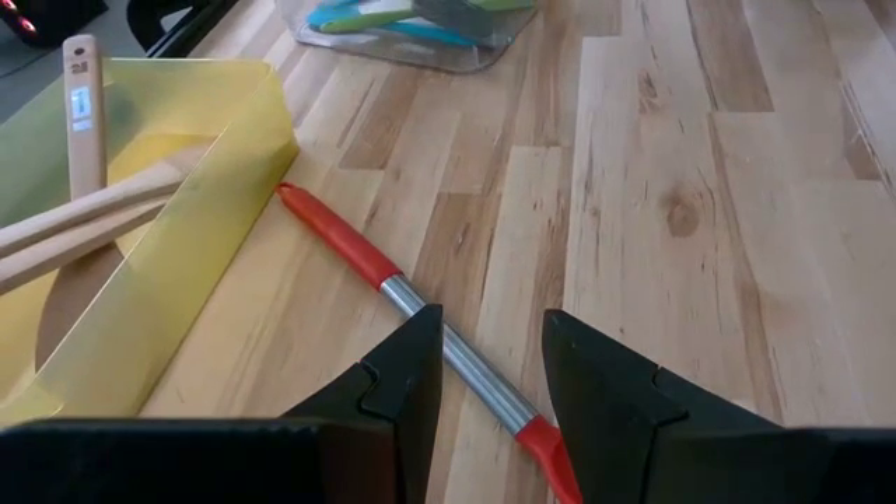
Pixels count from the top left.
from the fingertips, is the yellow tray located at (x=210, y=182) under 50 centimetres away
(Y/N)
Y
